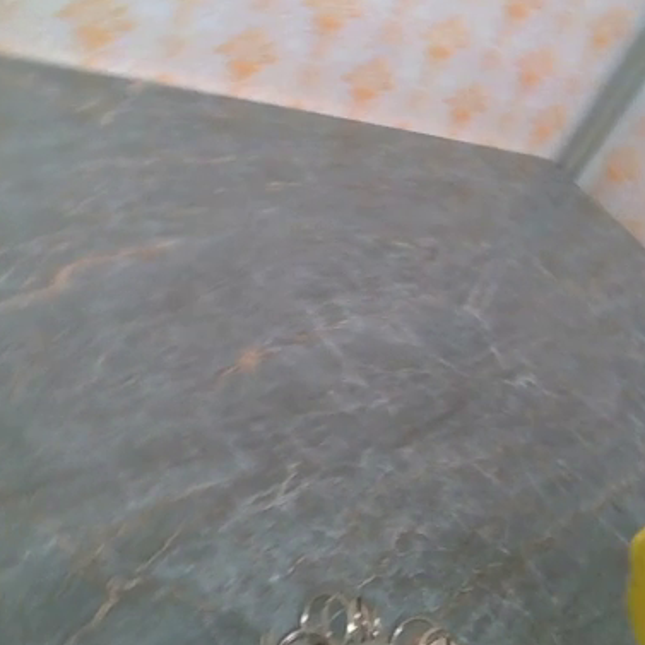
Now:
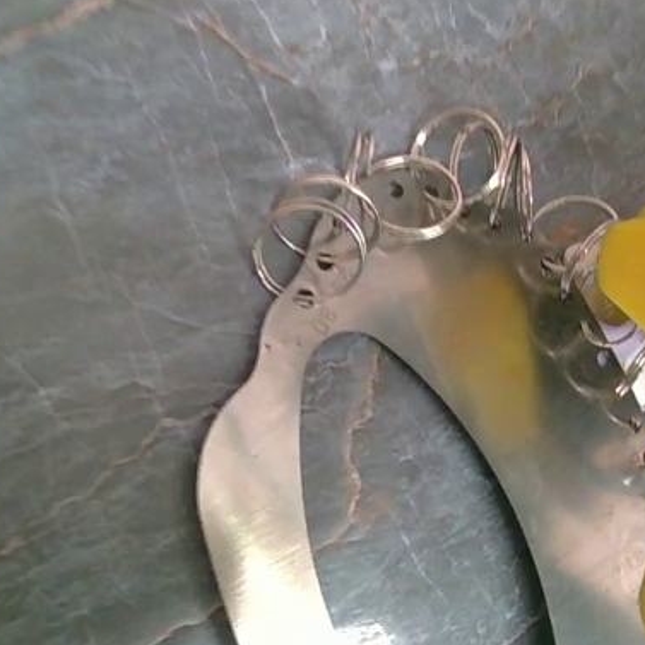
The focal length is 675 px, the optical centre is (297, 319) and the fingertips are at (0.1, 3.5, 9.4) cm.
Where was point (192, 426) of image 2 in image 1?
out of view
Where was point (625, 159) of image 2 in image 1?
[442, 579]
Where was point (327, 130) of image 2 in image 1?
[248, 630]
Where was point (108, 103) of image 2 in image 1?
out of view
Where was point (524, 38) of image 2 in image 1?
[352, 530]
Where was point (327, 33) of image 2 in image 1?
[236, 574]
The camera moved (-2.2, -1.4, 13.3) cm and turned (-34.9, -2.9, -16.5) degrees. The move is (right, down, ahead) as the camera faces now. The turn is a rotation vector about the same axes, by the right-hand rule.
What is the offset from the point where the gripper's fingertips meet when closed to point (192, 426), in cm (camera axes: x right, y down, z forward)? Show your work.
Same point in image 1: out of view, so can't triangulate
Estimated depth ≈ 13.2 cm
Right of the camera = (x − centre x) × depth / focal length = (192 − 297) × 13.2 / 675 = -2.1 cm
Down from the camera = (y − centre y) × depth / focal length = (426 − 319) × 13.2 / 675 = 2.1 cm
From the fingertips = (right, down, depth) − fingertips = (-2.1, 2.1, 13.2) − (0.1, 3.5, 9.4) = (-2.2, -1.4, 3.8) cm
Between the fingers? no
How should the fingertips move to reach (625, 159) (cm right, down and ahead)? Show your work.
Same point in image 1: (442, 579)
Lens distortion: small
Without the rotation = (442, 579) rotated by (34.9, 2.9, 16.5) degrees = (452, 193)
Parallax in x = 452 − 625 = -173 px
Pixels from centre = 452 − 297 = 155 px
Depth = (focal length × move right − pixels from centre × move ahead) / parallax = (675 × (-2.2) − 155 × 13.3) / (-173) = (-1485 − 2061.5) / (-173) = -3546.5 / (-173) = 20.5 cm
Right of the camera = (x − centre x) × depth / focal length = (625 − 297) × 20.5 / 675 = 10.0 cm
Down from the camera = (y − centre y) × depth / focal length = (159 − 319) × 20.5 / 675 = -4.9 cm
From the fingertips = (right, down, depth) − fingertips = (10.0, -4.9, 20.5) − (0.1, 3.5, 9.4) = (9.9, -8.4, 11.1) cm
Between the fingers? no
